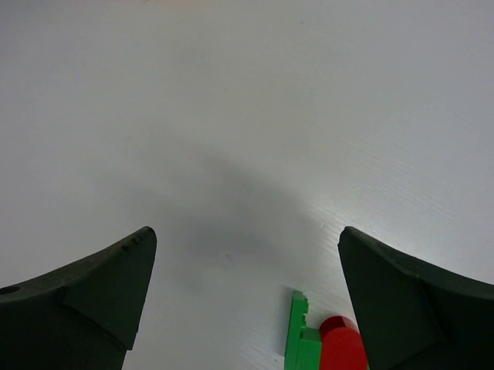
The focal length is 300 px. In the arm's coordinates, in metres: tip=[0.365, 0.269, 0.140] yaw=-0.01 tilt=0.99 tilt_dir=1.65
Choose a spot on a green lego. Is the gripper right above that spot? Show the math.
Green lego: pixel (301, 339)
Going straight down, the gripper lands at: (270, 231)
Offset right in the image ≈ 0.027 m
Offset up in the image ≈ -0.092 m
Image right, in the arm's axes = (cos(yaw), sin(yaw)) = (cos(-0.01), sin(-0.01)) = (1.000, -0.010)
Image up, in the arm's axes = (-sin(yaw), cos(yaw)) = (0.010, 1.000)
Move = offset right * image right + offset up * image up = 0.027 * (1.000, -0.010) + (-0.092) * (0.010, 1.000) = (0.026, -0.092) m
Target = tip + move = (0.365, 0.269) + (0.026, -0.092) = (0.391, 0.177) m
Length of the move = sqrt(0.026^2 + (-0.092)^2) = 0.096 m
Lined up (within 0.02 m)? 0.096 >= 0.02, so no
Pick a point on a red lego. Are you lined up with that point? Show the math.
Red lego: pixel (340, 351)
Going straight down, the gripper lands at: (270, 231)
Offset right in the image ≈ 0.058 m
Offset up in the image ≈ -0.099 m
Image right, in the arm's axes = (cos(yaw), sin(yaw)) = (cos(-0.01), sin(-0.01)) = (1.000, -0.010)
Image up, in the arm's axes = (-sin(yaw), cos(yaw)) = (0.010, 1.000)
Move = offset right * image right + offset up * image up = 0.058 * (1.000, -0.010) + (-0.099) * (0.010, 1.000) = (0.057, -0.100) m
Target = tip + move = (0.365, 0.269) + (0.057, -0.100) = (0.422, 0.169) m
Length of the move = sqrt(0.057^2 + (-0.100)^2) = 0.115 m
Lined up (within 0.02 m)? 0.115 >= 0.02, so no
